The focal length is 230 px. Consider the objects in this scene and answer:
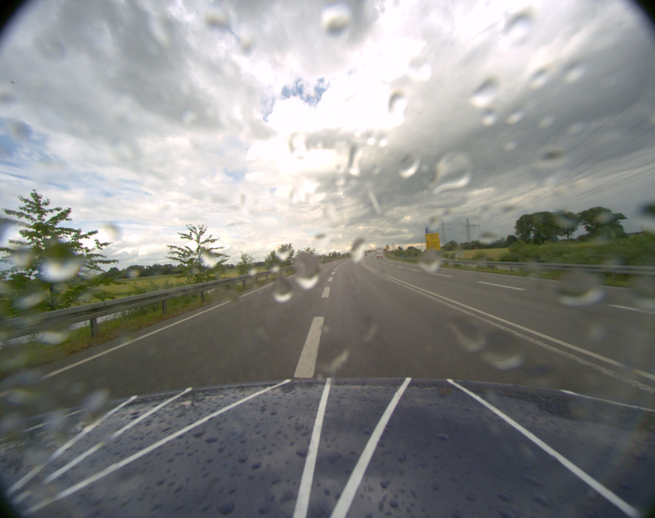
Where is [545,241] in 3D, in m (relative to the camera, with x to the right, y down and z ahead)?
(36.07, -2.96, 38.20)

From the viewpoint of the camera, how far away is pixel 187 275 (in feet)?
62.2

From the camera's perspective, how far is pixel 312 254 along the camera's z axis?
70.6 meters

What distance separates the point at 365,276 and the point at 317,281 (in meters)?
4.58

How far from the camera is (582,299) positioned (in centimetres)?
771

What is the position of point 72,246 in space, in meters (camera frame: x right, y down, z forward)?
(-10.65, -0.51, 9.92)

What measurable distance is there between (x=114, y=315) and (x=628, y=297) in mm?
15284

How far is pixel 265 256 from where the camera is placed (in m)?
40.7

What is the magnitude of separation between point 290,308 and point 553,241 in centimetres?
4310

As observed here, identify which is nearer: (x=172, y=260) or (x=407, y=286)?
(x=407, y=286)

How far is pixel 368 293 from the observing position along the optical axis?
34.5 ft

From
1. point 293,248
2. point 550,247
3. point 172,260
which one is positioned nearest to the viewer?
point 172,260

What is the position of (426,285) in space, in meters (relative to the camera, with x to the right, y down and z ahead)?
(5.23, 1.40, 12.33)

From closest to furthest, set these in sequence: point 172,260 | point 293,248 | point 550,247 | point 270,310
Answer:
point 270,310
point 172,260
point 550,247
point 293,248

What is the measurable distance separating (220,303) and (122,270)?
6.26 meters

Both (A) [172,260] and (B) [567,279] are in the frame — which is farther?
(A) [172,260]

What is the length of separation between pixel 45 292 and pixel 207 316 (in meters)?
8.43

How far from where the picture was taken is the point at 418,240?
36165 millimetres

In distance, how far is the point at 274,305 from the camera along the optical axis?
8360 millimetres

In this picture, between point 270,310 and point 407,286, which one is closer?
point 270,310

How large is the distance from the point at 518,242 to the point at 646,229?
32.7m

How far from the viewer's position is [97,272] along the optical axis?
1053 cm

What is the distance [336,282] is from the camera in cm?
1528
